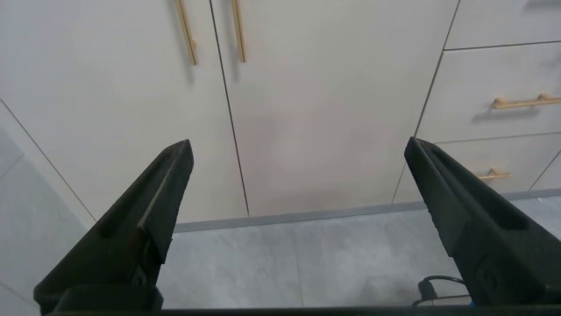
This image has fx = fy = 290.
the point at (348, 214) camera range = 88.3 centimeters
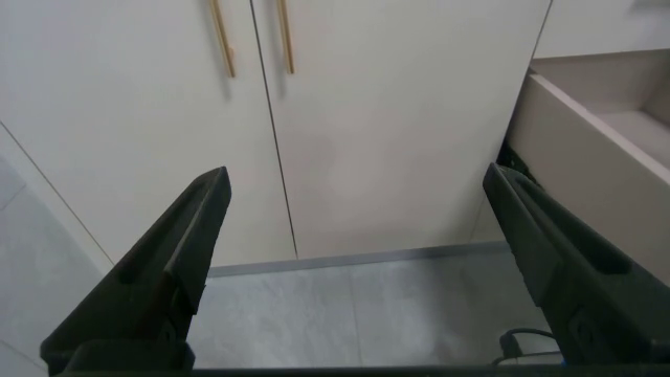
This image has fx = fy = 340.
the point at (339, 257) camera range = 85.5 centimeters
